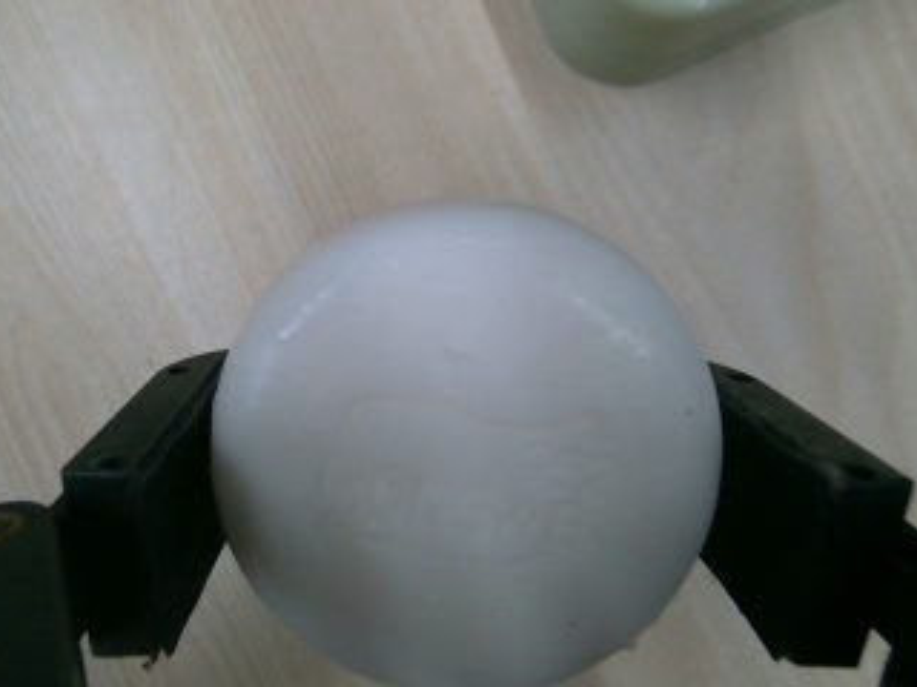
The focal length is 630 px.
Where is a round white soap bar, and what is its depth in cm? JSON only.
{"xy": [468, 419], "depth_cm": 6.6}
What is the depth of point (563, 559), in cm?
6.8
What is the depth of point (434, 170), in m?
0.15
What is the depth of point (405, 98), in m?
0.15
